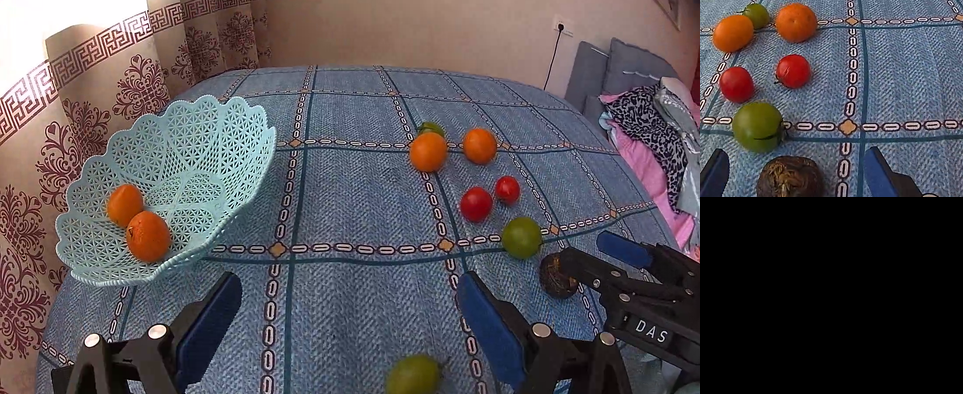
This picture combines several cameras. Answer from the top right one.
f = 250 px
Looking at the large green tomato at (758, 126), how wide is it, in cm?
3.4 centimeters
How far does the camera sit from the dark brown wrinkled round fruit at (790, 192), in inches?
4.9 inches
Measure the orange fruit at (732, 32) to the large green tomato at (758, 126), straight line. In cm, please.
12.0 centimeters
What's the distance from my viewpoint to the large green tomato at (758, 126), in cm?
15.3 centimeters
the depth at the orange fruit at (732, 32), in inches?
9.2 inches
